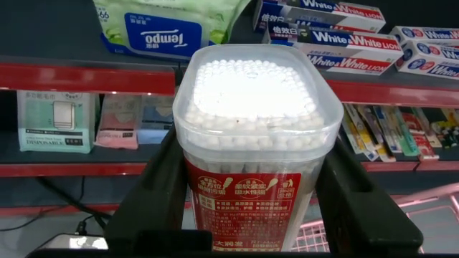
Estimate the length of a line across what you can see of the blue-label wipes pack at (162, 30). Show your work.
True size ~ 16.9 cm
Edge pixels: (103, 30), (231, 30)
Size in the image = 231 - 103 = 128 px
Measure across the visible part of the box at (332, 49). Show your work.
True size ~ 6.6 cm
Edge pixels: (330, 71), (335, 29)
Size in the image = sqrt((335 - 330)**2 + (71 - 29)**2) = 42 px
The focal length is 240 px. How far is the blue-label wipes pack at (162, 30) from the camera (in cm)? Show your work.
Distance = focal length * true size / size in the image = 240 * 16.9 / 128 = 31.7 cm
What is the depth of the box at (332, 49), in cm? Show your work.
Distance = focal length * true size / size in the image = 240 * 6.6 / 42 = 37.7 cm
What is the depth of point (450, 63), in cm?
43.5
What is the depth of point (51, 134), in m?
0.659
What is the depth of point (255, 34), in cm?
42.1
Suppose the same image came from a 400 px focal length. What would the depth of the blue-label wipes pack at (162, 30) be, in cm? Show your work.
Distance = focal length * true size / size in the image = 400 * 16.9 / 128 = 52.8 cm
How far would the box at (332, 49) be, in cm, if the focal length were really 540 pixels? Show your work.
Distance = focal length * true size / size in the image = 540 * 6.6 / 42 = 84.9 cm
